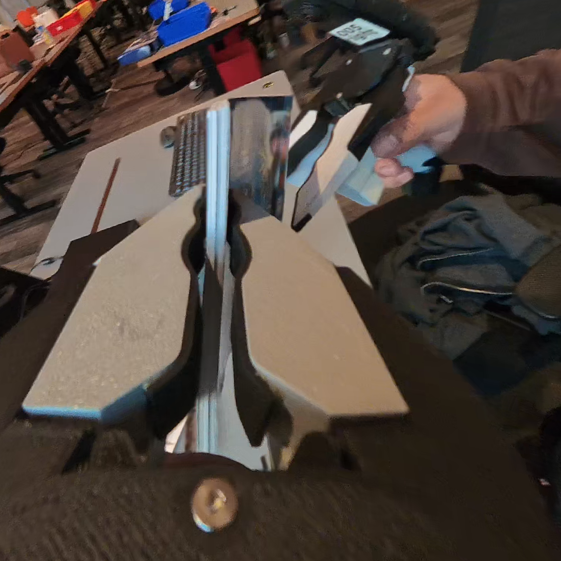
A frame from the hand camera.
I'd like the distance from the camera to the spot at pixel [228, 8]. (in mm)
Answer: Around 2151 millimeters
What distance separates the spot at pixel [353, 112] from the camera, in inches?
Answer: Around 11.2 inches
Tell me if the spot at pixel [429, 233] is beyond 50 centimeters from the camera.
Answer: Yes
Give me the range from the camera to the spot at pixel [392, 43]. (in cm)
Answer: Around 28.8 centimeters
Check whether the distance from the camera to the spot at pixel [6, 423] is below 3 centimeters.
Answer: No
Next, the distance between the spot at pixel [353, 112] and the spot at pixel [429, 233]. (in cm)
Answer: Around 60.7 centimeters
